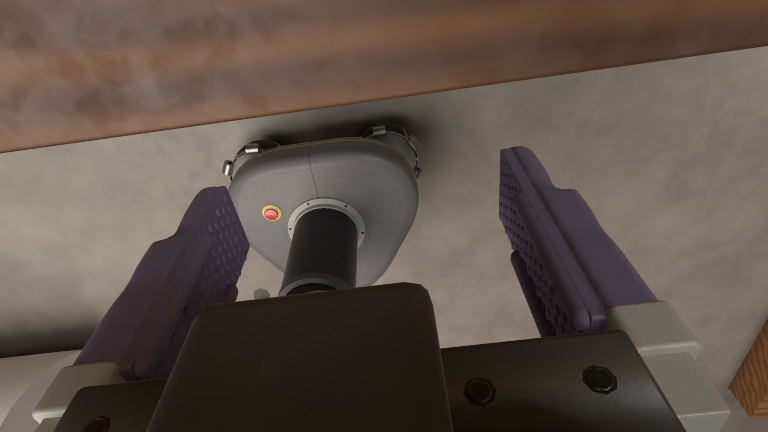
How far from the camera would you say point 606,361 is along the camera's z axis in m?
0.07

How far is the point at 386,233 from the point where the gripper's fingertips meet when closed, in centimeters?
97.3

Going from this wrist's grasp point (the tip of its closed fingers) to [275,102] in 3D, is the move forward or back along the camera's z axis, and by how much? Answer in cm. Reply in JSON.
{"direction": "forward", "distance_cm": 13.0}

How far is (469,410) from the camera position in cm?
6.4

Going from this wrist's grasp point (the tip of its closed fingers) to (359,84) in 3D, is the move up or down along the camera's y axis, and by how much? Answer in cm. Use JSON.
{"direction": "up", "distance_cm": 8.0}

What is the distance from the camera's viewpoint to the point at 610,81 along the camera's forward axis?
117.5 cm

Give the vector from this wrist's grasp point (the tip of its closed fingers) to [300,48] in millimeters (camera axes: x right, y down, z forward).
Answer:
(-45, -98, 111)

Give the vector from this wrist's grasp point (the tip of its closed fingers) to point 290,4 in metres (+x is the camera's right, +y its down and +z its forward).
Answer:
(-0.048, -0.118, 0.096)

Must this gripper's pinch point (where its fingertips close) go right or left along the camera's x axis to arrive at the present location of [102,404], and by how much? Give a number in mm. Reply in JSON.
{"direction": "left", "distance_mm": 41}

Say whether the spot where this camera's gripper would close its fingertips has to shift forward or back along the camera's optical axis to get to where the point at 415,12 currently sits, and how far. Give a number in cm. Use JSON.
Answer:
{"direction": "forward", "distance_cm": 10.0}

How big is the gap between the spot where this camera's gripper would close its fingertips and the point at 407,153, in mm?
981

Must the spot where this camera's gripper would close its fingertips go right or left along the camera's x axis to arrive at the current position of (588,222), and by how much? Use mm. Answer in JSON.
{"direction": "right", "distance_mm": 57}

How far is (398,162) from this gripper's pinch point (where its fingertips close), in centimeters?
88.2

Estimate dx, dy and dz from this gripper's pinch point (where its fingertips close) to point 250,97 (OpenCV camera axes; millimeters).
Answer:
(-81, -72, 128)

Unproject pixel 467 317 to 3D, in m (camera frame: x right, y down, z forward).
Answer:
(0.329, 0.400, 1.716)

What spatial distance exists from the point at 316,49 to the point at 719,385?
255.6 centimetres

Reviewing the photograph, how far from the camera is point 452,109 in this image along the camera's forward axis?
1.21m

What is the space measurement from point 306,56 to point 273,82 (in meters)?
0.03

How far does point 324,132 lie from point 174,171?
47.2 centimetres

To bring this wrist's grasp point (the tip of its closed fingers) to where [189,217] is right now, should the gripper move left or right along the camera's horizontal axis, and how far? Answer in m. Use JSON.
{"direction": "left", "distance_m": 0.055}
